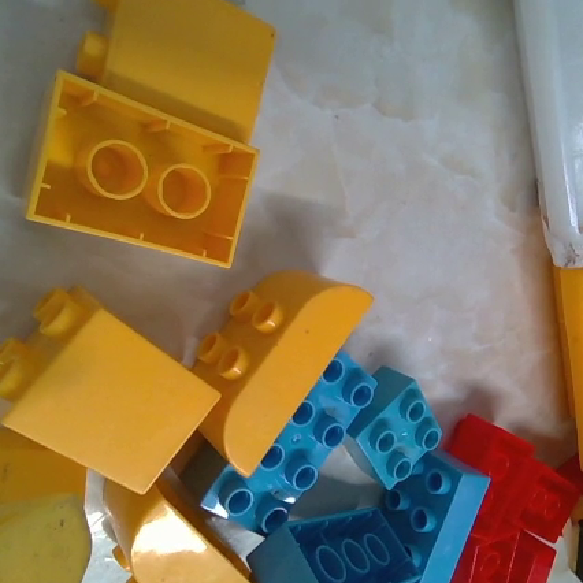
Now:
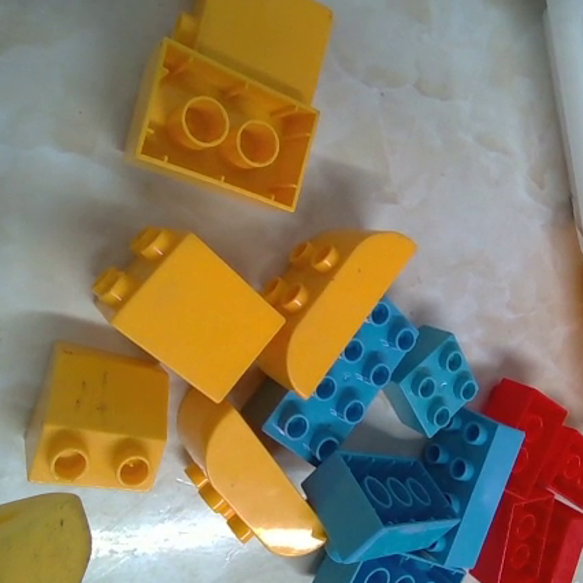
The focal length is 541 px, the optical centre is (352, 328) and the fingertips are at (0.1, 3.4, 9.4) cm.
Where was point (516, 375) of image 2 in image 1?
[482, 409]
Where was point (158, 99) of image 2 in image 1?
[57, 141]
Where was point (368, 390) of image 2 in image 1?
[321, 452]
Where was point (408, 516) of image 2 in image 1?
out of view
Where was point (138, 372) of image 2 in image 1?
[50, 458]
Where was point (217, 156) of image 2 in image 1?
[137, 201]
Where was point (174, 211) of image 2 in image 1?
[89, 263]
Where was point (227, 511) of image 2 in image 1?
out of view
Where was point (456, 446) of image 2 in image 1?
[418, 493]
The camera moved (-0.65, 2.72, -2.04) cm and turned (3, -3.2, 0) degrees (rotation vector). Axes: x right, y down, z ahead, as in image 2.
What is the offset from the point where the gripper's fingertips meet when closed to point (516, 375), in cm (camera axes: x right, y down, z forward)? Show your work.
Same point in image 1: (482, 409)
Lens distortion: small
Without the rotation = (482, 409) rotated by (-3, 3.2, 0) degrees = (516, 440)
Parallax in y = 440 - 375 = 65 px
Pixels from centre = 440 - 328 = 112 px
Depth = (focal length * move down - pixels from centre * move ahead) / parallax = (541 * 2.72 - 112 * (-2.04)) / 65 = (1471.52 - (-228.48)) / 65 = 1700 / 65 = 26.2 cm
Right of the camera = (x - centre x) * depth / focal length = (516 - 352) * 26.2 / 541 = 7.9 cm
Down from the camera = (y - centre y) * depth / focal length = (375 - 328) * 26.2 / 541 = 2.3 cm
From the fingertips = (right, down, depth) - fingertips = (7.9, 2.3, 26.2) - (0.1, 3.4, 9.4) = (7.8, -1.1, 16.8) cm
Would the fingertips close on that exact spot? no
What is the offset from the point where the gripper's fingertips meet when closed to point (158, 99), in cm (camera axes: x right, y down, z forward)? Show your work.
Same point in image 1: (57, 141)
Lens distortion: small
Without the rotation = (57, 141) rotated by (-3, 3.2, 0) degrees = (99, 177)
Parallax in y = 177 - 99 = 78 px
Pixels from centre = 177 - 328 = -151 px
Depth = (focal length * move down - pixels from centre * move ahead) / parallax = (541 * 2.72 - (-151) * (-2.04)) / 78 = (1471.52 - 308.04) / 78 = 1163.48 / 78 = 14.9 cm
Right of the camera = (x - centre x) * depth / focal length = (158 - 352) * 14.9 / 541 = -5.3 cm
Down from the camera = (y - centre y) * depth / focal length = (99 - 328) * 14.9 / 541 = -6.3 cm
From the fingertips = (right, down, depth) - fingertips = (-5.3, -6.3, 14.9) - (0.1, 3.4, 9.4) = (-5.4, -9.7, 5.5) cm
Would the fingertips close on that exact spot? no
